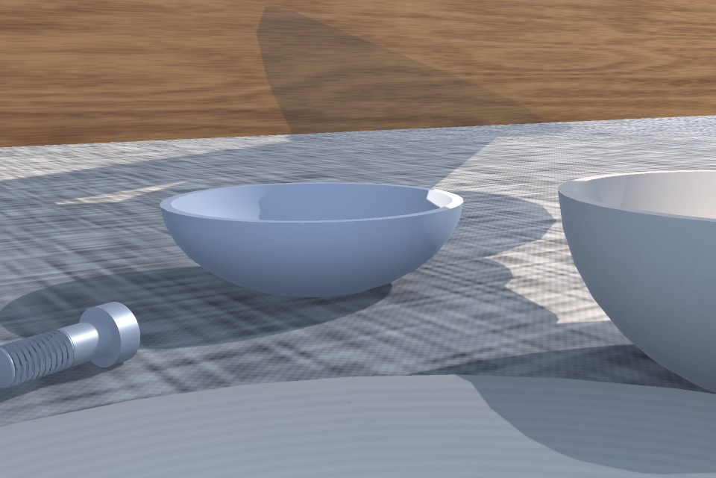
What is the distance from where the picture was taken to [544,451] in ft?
0.375

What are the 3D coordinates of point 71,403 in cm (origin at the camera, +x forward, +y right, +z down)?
(16.5, -5.1, 3.0)

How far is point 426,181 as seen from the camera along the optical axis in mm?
508

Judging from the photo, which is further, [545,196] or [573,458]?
[545,196]

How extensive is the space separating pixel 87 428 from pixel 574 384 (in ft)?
0.215

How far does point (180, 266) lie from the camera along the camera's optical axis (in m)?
0.285

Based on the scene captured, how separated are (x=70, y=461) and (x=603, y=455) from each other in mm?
64

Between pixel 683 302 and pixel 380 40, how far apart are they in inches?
34.02

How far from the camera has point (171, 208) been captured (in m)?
0.241

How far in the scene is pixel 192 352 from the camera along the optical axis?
0.196 metres

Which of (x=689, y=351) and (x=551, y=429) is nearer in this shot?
(x=551, y=429)

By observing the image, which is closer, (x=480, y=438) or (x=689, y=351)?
(x=480, y=438)

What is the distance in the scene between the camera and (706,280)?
0.469 ft

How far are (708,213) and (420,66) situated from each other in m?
0.825

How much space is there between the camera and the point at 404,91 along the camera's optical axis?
1.009 m

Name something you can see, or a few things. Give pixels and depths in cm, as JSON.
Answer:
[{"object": "bowl", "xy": [312, 243], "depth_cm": 21.8}]

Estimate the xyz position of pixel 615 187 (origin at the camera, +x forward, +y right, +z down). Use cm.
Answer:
(20.3, 5.7, -1.1)

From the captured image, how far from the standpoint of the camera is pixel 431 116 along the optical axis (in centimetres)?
103.4
